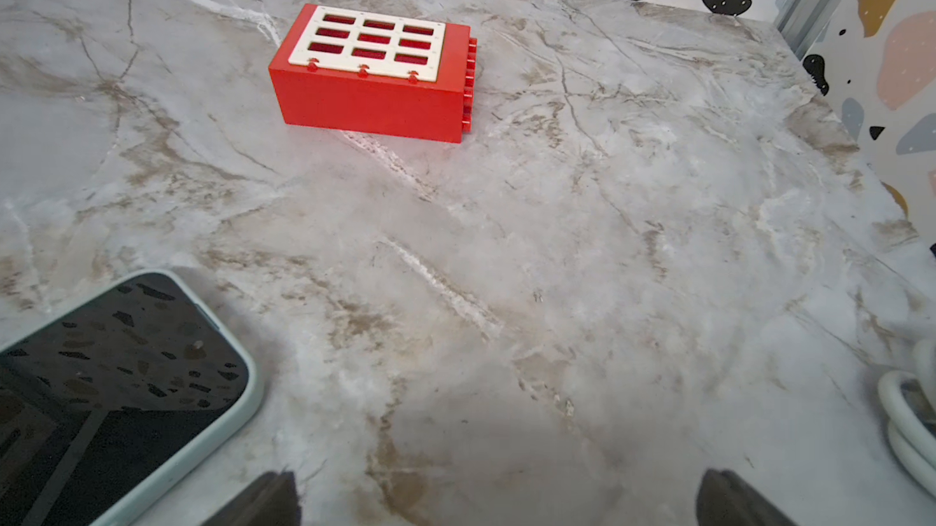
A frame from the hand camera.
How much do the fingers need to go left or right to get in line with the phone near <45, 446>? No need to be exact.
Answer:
left: 14 centimeters
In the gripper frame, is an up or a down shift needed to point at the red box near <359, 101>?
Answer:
up
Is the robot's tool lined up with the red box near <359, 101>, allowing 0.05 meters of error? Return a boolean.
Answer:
false
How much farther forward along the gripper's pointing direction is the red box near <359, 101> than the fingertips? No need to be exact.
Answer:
roughly 17 centimeters
